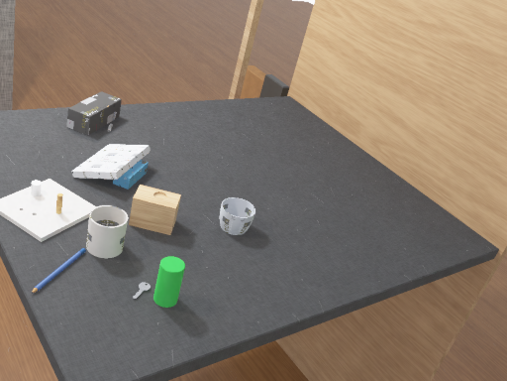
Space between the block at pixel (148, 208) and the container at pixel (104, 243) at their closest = 4.9 cm
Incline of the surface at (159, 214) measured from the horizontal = 90 degrees
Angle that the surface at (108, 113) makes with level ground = 89 degrees
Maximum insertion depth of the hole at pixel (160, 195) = 0.4 cm
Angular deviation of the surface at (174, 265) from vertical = 90 degrees
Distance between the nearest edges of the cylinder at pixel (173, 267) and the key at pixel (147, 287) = 1.2 cm
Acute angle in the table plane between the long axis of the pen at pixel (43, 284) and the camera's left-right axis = 68 degrees
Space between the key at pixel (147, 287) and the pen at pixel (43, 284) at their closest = 11.5 cm
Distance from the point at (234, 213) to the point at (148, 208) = 19.3 cm
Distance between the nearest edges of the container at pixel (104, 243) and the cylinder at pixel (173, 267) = 10.8 cm
